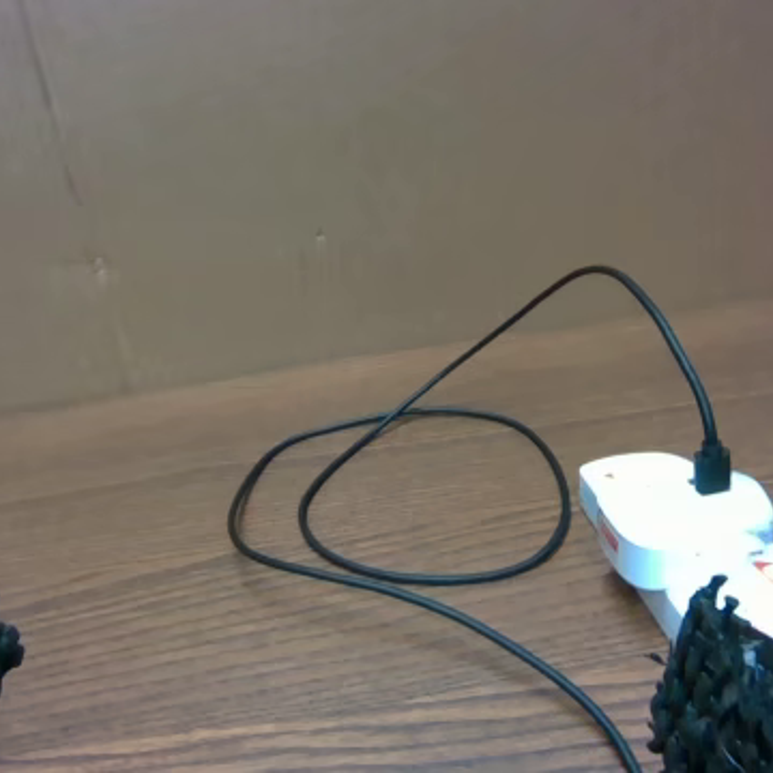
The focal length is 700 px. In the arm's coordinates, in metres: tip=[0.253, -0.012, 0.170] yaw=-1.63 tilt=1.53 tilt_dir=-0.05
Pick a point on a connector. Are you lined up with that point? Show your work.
Connector: pixel (713, 458)
Spot straight below the gripper: below the picture
Offset right in the picture ~ 0.145 m
Offset up in the picture ~ 0.181 m
Picture right, in the arm's axes = (cos(yaw), sin(yaw)) = (cos(-1.63), sin(-1.63)) = (-0.059, -0.998)
Picture up, in the arm's axes = (-sin(yaw), cos(yaw)) = (0.998, -0.059)
Move = offset right * picture right + offset up * picture up = 0.145 * (-0.059, -0.998) + 0.181 * (0.998, -0.059) = (0.172, -0.155) m
New position = tip + move = (0.253, -0.012) + (0.172, -0.155) = (0.425, -0.167) m
Distance to move = sqrt(0.172**2 + (-0.155)**2) = 0.232 m
Lined up (within 0.02 m)? 0.232 >= 0.02, so no
